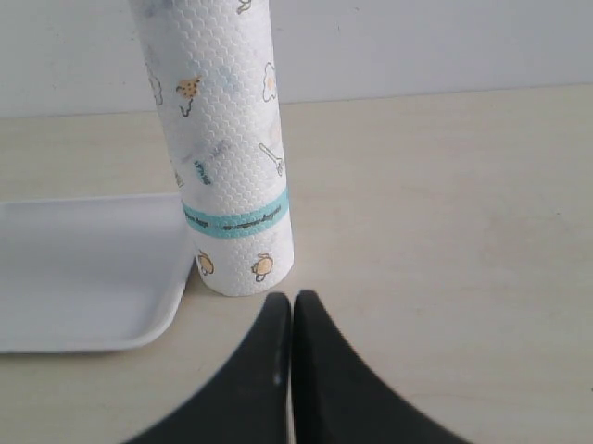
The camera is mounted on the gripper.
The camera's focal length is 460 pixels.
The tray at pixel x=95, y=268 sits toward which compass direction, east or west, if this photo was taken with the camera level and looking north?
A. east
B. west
B.

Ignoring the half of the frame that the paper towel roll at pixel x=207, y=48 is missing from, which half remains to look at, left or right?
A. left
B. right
A.

